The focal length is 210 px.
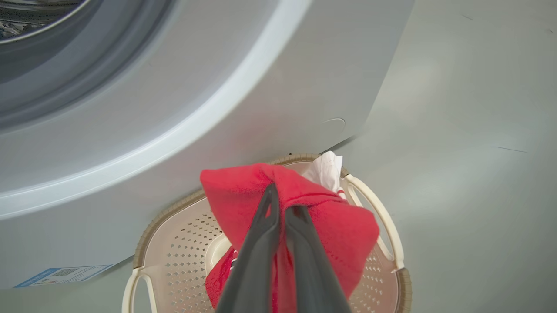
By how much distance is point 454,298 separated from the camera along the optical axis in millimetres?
355

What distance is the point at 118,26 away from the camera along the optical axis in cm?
11.7

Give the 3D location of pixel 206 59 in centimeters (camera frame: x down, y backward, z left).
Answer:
(-7.7, -15.0, 5.1)

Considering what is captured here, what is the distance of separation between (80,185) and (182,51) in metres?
0.152

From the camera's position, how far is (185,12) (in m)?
0.125

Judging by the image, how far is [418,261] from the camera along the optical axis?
1.225ft

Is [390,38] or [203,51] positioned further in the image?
[390,38]

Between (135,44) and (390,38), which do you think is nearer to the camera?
(135,44)

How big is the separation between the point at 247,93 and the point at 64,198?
0.187 meters

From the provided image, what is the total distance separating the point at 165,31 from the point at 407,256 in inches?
17.95

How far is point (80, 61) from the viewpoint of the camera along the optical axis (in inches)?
4.83

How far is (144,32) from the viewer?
125mm

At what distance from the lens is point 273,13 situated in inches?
5.17

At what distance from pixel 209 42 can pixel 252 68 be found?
0.033m

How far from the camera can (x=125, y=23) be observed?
117mm

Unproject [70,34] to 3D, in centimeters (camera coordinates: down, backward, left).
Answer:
(-7.3, -10.8, 11.3)
